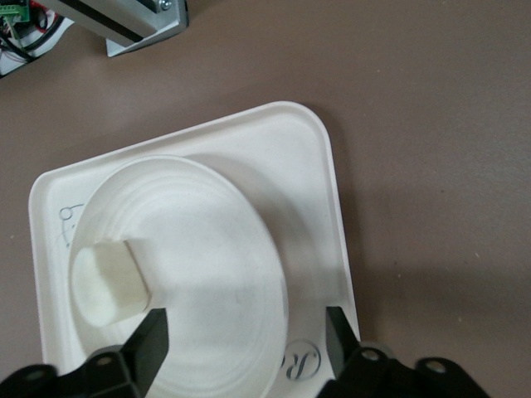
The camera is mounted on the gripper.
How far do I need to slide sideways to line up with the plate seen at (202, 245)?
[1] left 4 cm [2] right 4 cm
1
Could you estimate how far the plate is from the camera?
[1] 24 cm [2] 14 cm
1
